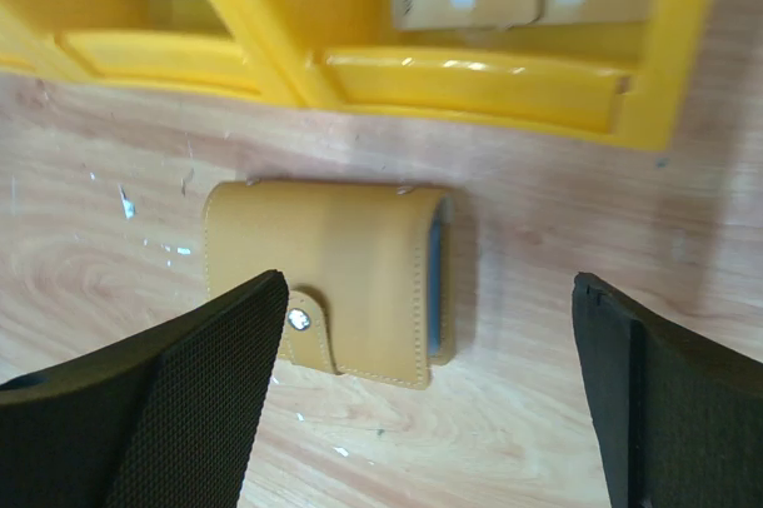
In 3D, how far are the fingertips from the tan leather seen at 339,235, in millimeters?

63 mm.

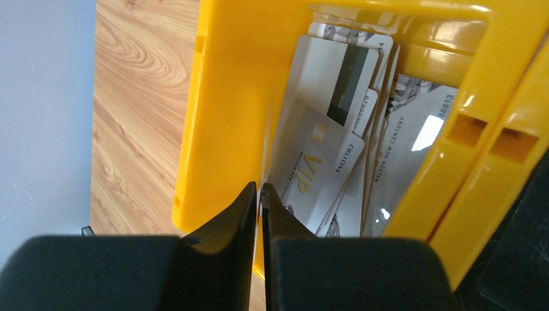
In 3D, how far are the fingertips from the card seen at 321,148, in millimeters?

42 mm.

